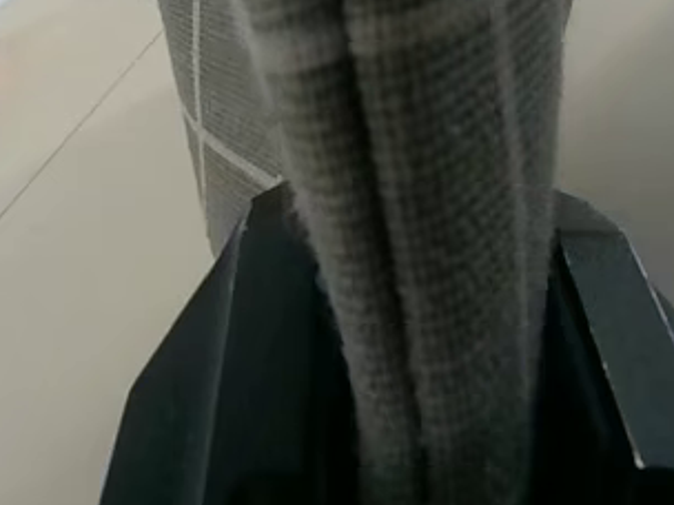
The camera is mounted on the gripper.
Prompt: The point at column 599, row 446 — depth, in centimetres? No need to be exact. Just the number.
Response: 6

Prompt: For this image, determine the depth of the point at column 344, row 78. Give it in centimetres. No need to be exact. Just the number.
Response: 6

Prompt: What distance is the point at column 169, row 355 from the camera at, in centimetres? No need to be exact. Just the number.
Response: 7

